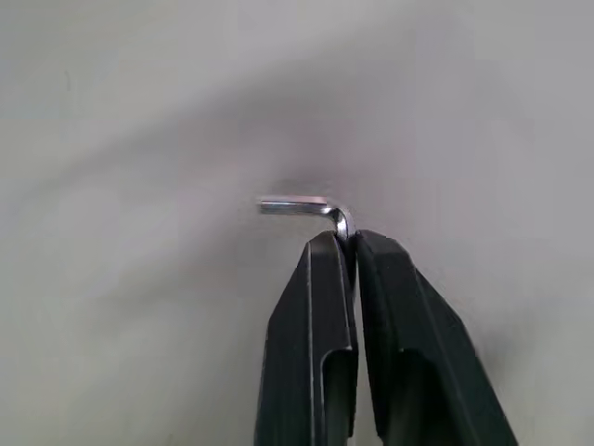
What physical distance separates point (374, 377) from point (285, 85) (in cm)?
10.3

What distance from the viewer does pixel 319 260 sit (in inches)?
2.97

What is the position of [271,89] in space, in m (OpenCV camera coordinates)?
(-0.007, -0.048, 0.132)

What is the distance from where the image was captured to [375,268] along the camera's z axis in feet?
0.239

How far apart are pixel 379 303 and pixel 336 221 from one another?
0.035 metres

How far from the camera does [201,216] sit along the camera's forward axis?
11.1cm

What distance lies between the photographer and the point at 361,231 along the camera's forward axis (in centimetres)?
8.9

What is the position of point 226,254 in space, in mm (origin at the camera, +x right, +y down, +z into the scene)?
(-19, 9, 105)

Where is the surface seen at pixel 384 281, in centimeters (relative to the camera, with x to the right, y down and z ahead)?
(1.7, 1.1, 6.9)

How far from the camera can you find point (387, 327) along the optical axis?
0.063 meters

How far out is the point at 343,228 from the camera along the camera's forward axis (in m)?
0.094

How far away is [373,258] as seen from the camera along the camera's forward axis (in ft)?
0.248

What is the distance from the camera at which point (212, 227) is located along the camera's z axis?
0.109 metres

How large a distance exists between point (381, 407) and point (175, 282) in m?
0.064

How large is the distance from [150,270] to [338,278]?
0.061 metres

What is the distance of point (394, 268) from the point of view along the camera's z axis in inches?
2.84
